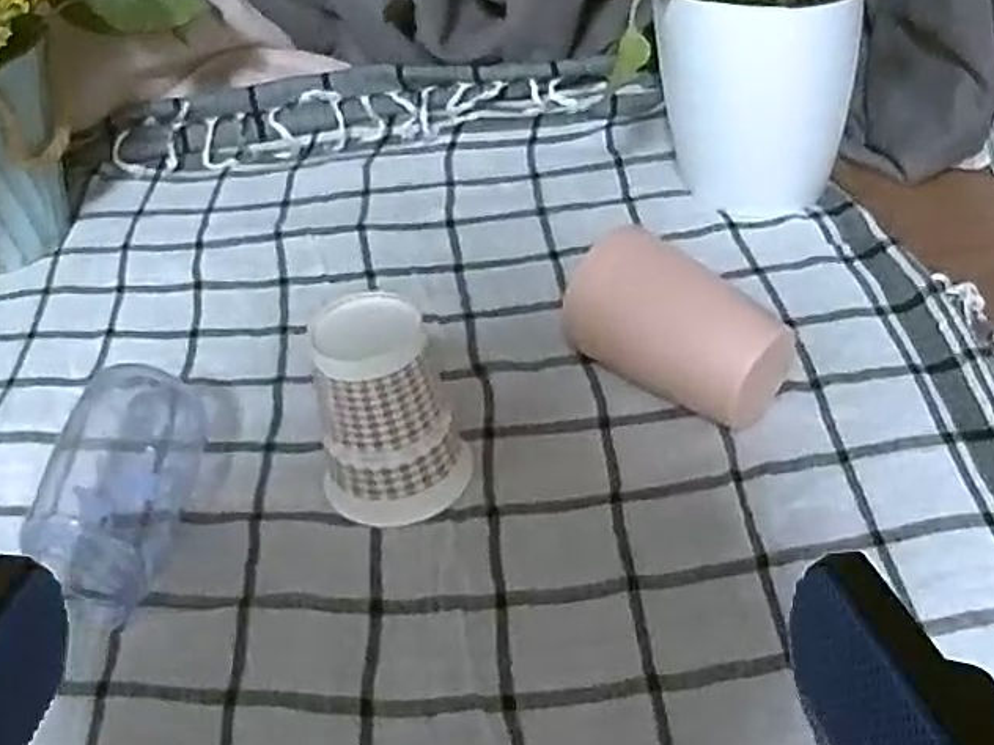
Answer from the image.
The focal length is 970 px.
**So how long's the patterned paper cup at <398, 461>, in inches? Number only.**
4.3

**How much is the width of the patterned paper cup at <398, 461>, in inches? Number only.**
2.2

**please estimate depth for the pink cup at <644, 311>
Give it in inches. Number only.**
18.3

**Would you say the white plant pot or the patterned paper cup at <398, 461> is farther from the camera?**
white plant pot

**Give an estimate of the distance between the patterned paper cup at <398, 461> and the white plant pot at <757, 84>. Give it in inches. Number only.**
12.5

